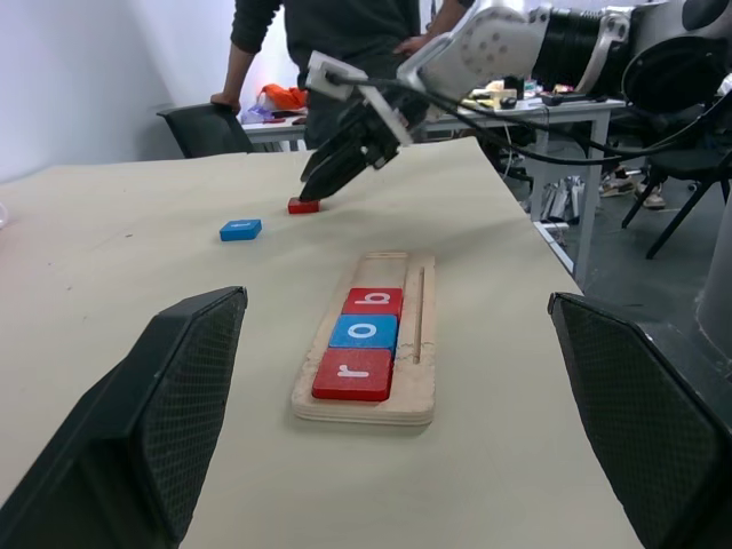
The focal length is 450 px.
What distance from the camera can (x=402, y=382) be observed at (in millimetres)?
187

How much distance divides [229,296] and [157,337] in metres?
0.02

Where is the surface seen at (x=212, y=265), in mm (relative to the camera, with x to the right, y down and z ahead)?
(-113, -8, 332)

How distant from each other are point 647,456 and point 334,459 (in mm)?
116

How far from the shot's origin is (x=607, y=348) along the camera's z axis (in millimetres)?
78

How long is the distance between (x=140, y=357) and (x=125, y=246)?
0.37 meters

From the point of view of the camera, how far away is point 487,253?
30.8cm

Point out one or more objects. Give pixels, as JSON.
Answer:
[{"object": "person", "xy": [332, 36]}]

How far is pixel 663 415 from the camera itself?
64 millimetres

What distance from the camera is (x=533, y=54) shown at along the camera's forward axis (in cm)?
32.6

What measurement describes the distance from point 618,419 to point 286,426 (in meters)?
0.13

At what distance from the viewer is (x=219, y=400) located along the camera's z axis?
0.278ft

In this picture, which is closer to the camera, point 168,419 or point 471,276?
point 168,419

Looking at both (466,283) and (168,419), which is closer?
(168,419)

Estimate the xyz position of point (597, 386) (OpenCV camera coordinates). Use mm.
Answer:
(42, 20, 82)

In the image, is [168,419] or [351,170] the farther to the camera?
[351,170]

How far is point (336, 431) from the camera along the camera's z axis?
0.17m

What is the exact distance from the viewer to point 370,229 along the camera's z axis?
361 millimetres
